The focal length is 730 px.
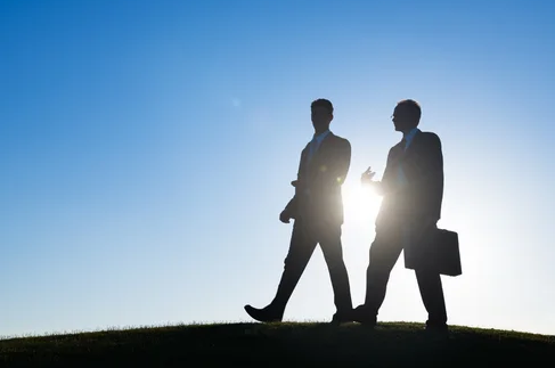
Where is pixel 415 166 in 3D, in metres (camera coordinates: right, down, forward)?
(2.37, -0.29, 12.51)

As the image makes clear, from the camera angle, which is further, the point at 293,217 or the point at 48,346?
the point at 293,217

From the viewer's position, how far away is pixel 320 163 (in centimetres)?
1385

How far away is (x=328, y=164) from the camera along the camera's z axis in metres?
13.7

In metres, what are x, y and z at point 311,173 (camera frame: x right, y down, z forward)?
(0.65, -0.20, 14.02)

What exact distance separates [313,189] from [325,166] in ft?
1.65

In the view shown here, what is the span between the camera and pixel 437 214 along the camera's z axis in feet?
40.6

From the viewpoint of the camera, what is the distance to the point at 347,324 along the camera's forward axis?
13.5 meters

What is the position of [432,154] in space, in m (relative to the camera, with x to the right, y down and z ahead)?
(2.65, -0.51, 12.45)

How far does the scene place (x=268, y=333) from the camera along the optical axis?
12.6 meters

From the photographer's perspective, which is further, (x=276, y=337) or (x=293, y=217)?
(x=293, y=217)

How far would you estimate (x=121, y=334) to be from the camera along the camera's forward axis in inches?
526

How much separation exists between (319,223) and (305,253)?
82 cm

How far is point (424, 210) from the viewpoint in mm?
12384

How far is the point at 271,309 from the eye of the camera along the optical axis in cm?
1435

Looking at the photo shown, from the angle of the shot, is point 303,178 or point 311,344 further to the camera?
point 303,178

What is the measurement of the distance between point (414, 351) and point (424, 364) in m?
0.54

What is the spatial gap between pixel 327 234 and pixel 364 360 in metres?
3.22

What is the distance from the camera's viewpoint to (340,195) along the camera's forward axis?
543 inches

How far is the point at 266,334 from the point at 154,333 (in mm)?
2175

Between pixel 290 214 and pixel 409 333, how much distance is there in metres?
3.44
